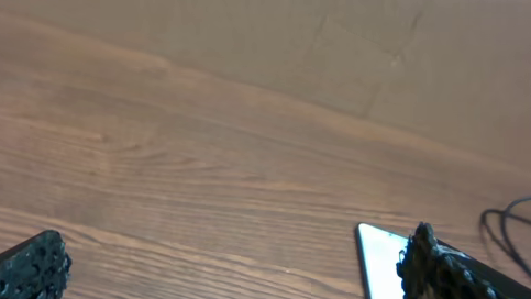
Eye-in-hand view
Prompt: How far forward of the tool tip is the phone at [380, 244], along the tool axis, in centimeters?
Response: Approximately 20.5 cm

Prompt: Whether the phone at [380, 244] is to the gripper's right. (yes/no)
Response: Yes

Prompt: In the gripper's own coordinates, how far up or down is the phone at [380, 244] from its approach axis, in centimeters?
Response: 20.0 cm down

